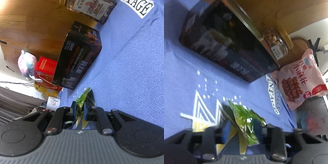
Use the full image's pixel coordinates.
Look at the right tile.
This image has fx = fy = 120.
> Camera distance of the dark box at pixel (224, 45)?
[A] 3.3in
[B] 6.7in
B
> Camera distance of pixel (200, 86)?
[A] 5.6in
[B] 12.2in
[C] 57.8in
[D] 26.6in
A
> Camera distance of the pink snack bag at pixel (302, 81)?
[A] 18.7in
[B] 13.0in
A
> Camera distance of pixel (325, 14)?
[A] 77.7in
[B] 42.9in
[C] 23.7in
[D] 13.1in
D
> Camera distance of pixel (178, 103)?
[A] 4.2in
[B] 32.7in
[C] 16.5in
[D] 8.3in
A
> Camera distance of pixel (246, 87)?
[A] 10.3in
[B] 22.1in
A
